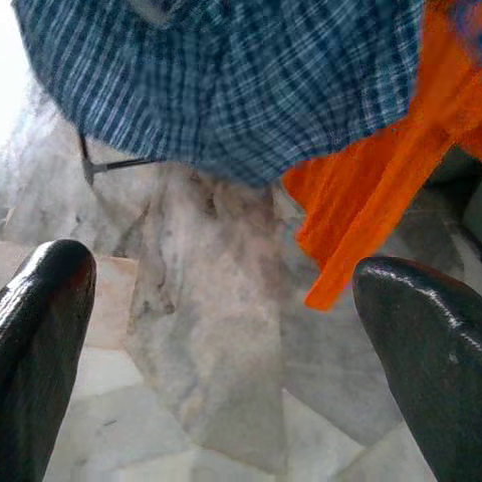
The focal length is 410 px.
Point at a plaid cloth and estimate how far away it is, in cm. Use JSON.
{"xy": [333, 72], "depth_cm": 36.1}
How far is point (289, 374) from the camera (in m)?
0.774
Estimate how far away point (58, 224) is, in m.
0.893
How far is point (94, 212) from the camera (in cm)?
92.5
